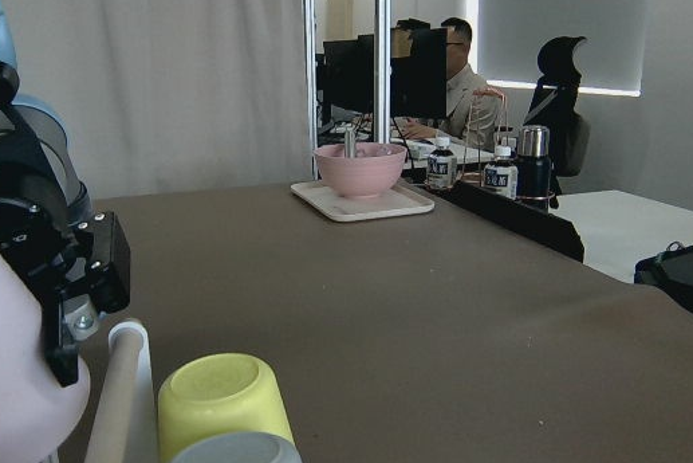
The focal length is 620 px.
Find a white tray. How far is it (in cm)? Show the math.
Location: (401, 200)
Opposite edges: (304, 200), (433, 203)
Span in the image = √((433 − 304)² + (203 − 200)²) = 129 px
Physical span ≈ 25.8 cm
Distance = focal length × physical span ÷ span in the image = 620 × 25.8 ÷ 129 = 124.0 cm
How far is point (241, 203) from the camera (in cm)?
130.0
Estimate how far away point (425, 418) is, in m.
0.538
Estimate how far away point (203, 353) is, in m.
0.666
